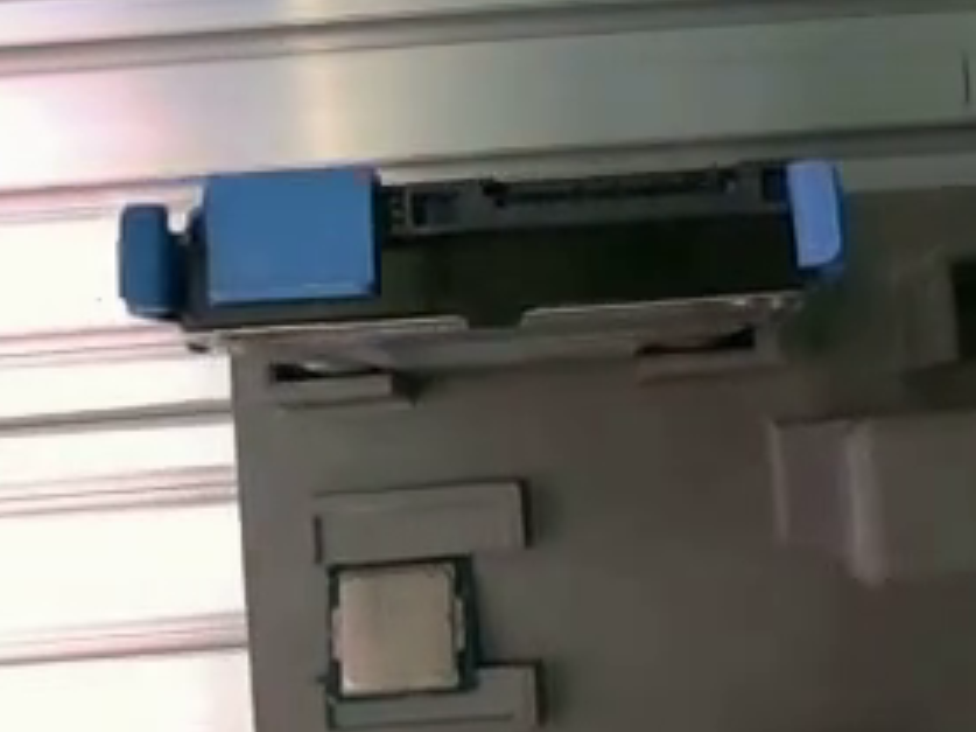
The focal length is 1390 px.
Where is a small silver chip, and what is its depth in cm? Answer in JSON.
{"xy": [400, 614], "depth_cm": 35.8}
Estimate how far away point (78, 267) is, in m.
0.378
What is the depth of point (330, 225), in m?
0.219
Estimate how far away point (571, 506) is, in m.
0.369
